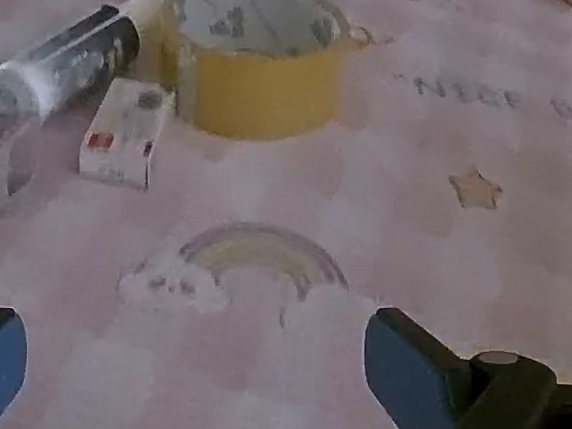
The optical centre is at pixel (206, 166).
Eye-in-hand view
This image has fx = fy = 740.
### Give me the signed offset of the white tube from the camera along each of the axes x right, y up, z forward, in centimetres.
(-5.4, 3.8, 33.6)

